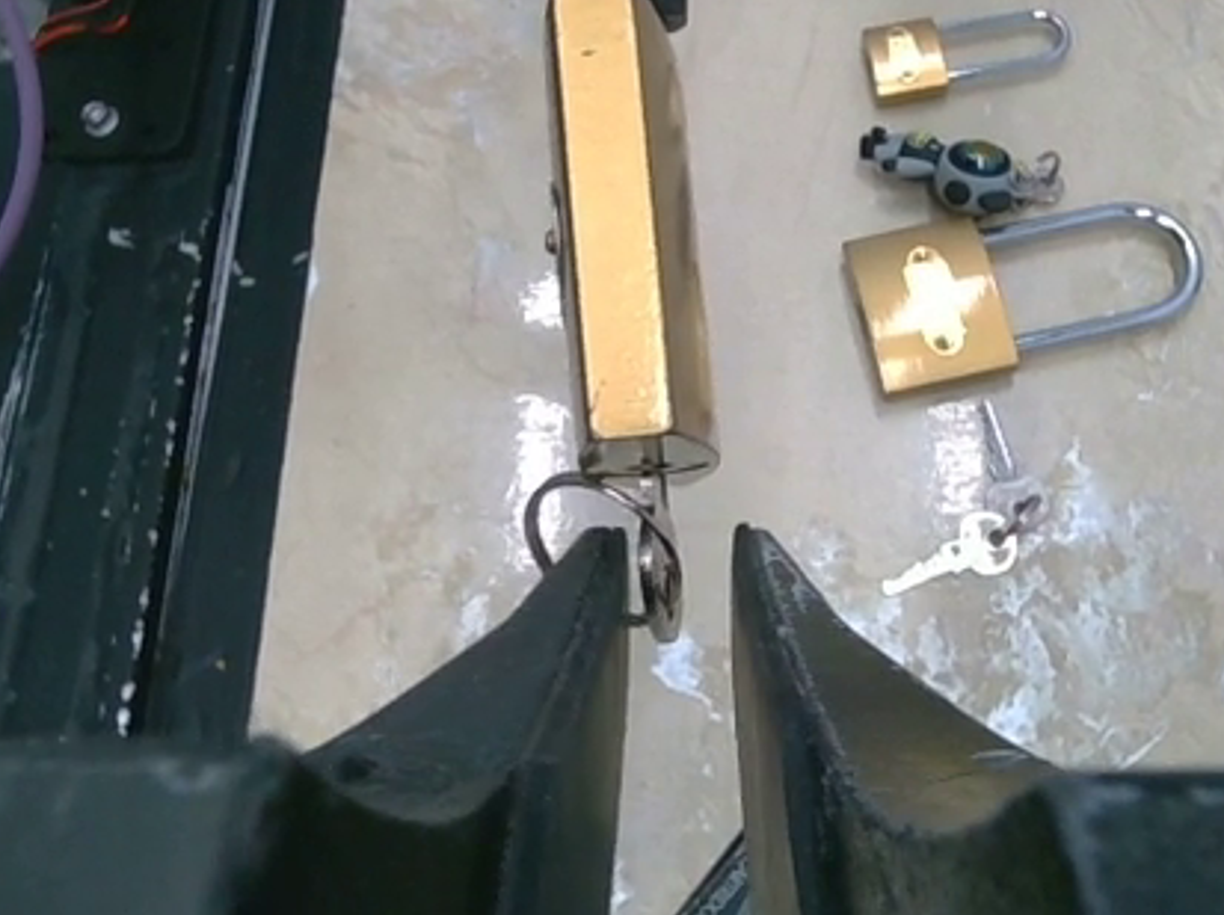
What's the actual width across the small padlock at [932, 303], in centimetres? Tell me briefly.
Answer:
The span of the small padlock at [932, 303] from edge to edge is 4.5 centimetres.
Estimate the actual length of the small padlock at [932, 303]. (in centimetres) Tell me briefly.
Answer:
The real-world length of the small padlock at [932, 303] comes to approximately 11.5 centimetres.
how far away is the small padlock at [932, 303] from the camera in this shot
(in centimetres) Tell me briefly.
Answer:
In camera coordinates, the small padlock at [932, 303] has a depth of 38.2 centimetres.
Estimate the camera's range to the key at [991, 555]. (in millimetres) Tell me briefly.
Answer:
The key at [991, 555] lies at roughly 367 millimetres from the camera.
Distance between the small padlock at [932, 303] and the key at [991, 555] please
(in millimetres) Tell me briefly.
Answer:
From the small padlock at [932, 303] to the key at [991, 555] it is 84 millimetres.
